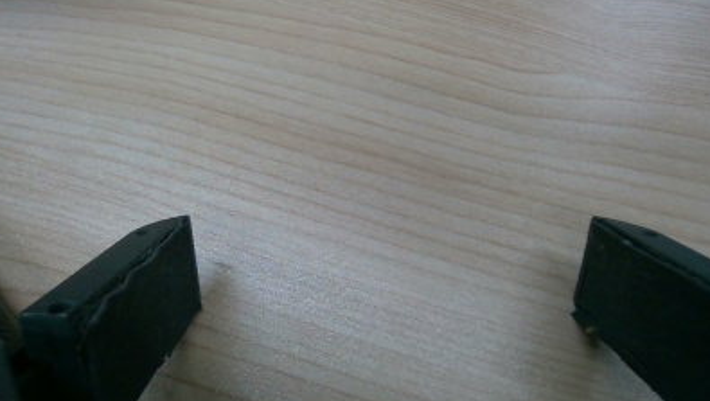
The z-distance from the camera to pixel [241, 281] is 9.6cm.
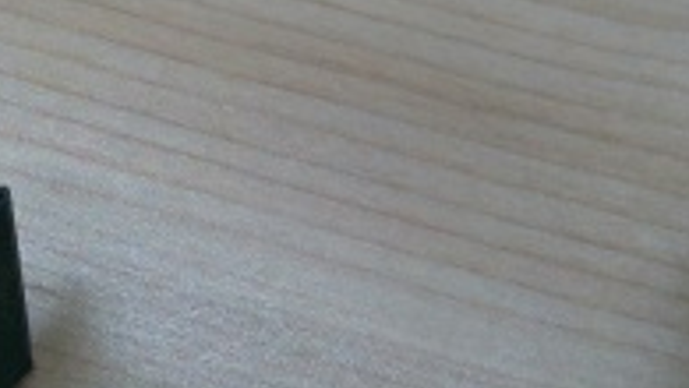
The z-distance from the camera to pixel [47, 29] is 11.4cm.
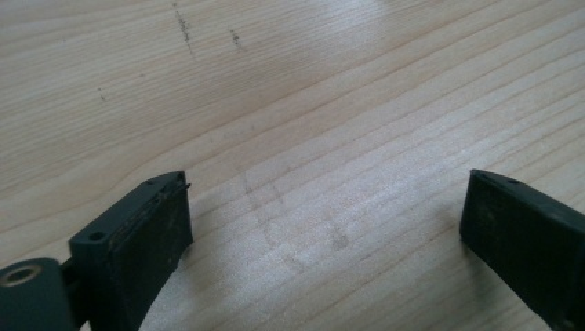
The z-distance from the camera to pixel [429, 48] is 12.8cm.
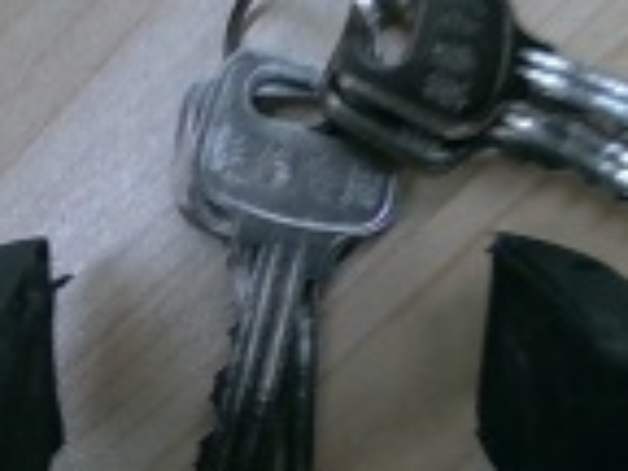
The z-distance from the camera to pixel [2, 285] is 8.1cm.
